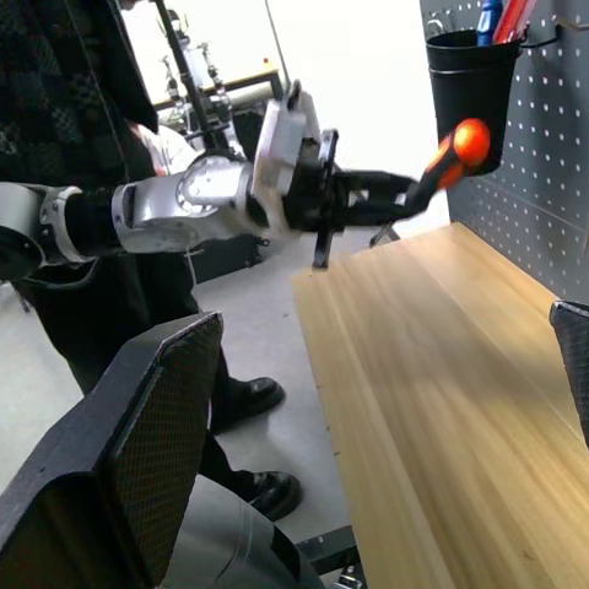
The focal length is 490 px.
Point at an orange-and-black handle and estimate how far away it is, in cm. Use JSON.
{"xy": [464, 150], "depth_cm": 38.2}
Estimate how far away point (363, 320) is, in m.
0.582
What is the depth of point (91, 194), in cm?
41.7
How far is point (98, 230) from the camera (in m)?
0.410
